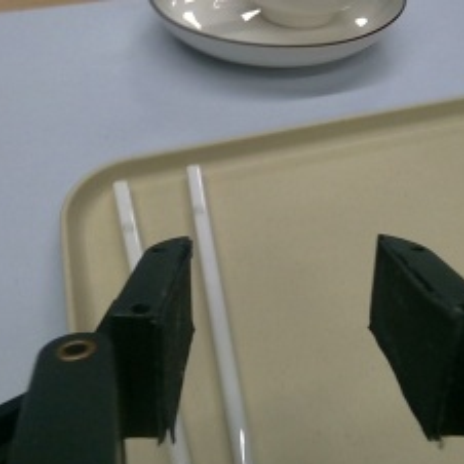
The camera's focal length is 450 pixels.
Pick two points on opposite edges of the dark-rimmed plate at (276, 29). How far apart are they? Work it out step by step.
Actual span ≈ 12.8 cm
Edge pixels: (173, 33), (380, 33)
Apparent span = 380 - 173 = 207 px
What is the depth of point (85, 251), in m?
0.191
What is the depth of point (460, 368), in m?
0.071
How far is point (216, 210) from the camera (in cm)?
21.0
